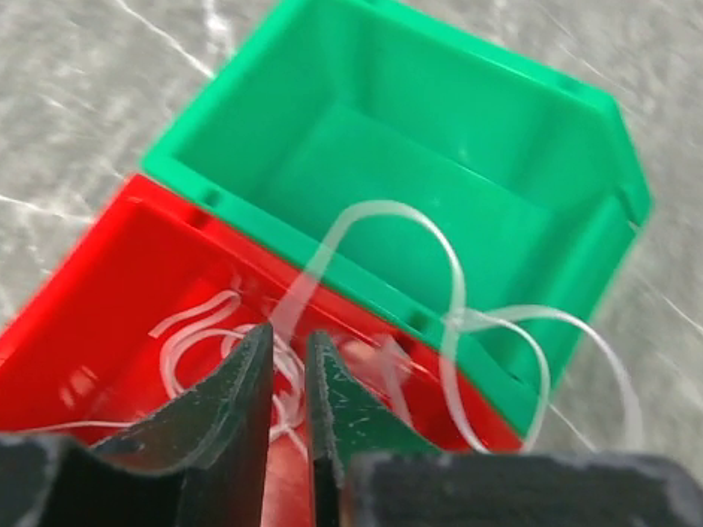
The bright red plastic bin at (63, 344) would vanish from the frame earliest under a pan in which direction, right or left?
Right.
Which vertical rule-of-thirds line is the bright red plastic bin at (63, 344) farther from: right or left?
Right.
